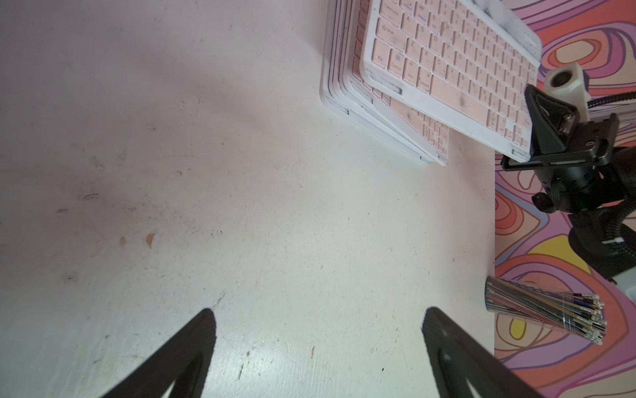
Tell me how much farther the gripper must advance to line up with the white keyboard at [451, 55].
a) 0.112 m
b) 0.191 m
b

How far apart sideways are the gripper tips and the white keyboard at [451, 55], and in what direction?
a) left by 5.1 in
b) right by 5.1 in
b

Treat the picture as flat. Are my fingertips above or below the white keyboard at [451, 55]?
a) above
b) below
b

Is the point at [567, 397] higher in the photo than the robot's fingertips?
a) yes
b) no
b

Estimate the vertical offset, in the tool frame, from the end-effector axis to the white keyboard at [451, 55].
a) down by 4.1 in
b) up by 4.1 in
b

